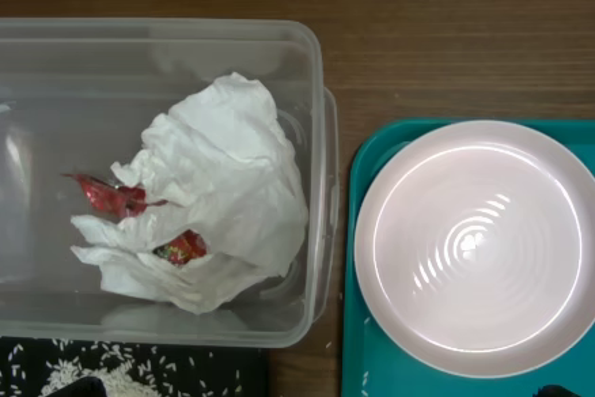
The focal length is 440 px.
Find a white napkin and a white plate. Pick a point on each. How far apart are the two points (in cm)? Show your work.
White napkin: at (213, 165), depth ≈ 32.4 cm
White plate: at (485, 238), depth ≈ 33.2 cm
Offset across the image ≈ 20.9 cm
Depth offset = 33.2 - 32.4 = 0.8 cm
Straight-line distance = sqrt(offset across the image^2 + depth offset^2) = sqrt(20.9^2 + 0.8^2) = 20.9 cm
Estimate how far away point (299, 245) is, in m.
0.33
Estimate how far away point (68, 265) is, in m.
0.36
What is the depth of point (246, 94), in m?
0.31
